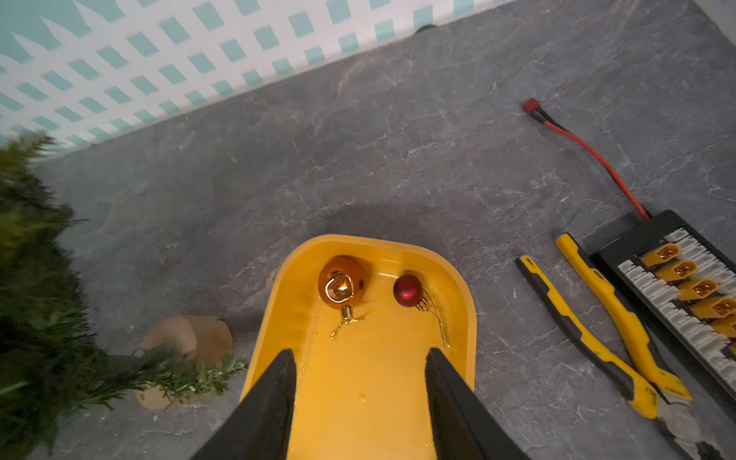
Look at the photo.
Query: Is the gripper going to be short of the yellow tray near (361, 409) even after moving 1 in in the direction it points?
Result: yes
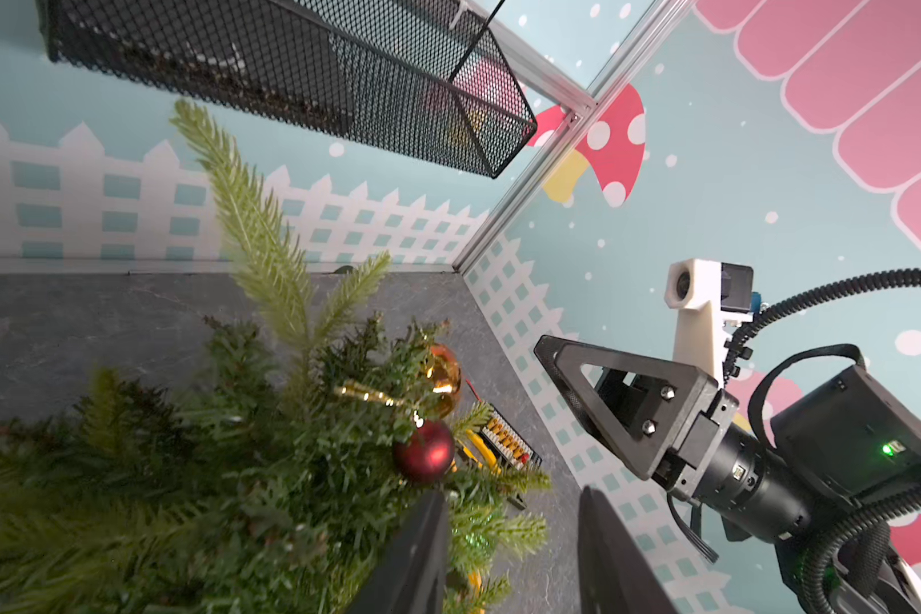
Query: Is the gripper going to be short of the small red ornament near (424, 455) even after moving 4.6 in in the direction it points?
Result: no
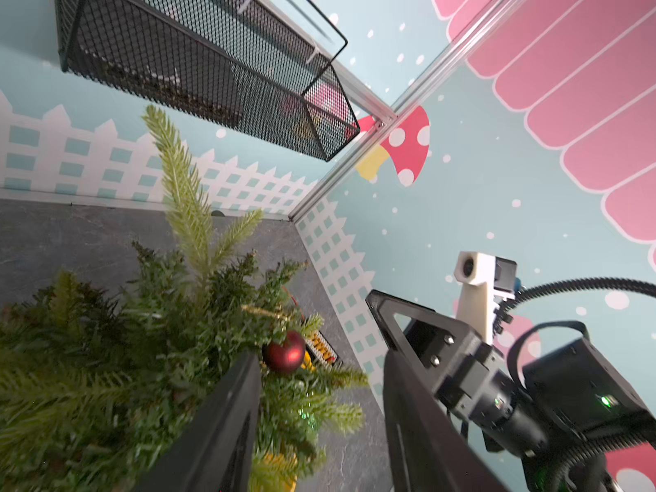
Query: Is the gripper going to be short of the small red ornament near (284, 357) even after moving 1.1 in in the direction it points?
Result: yes
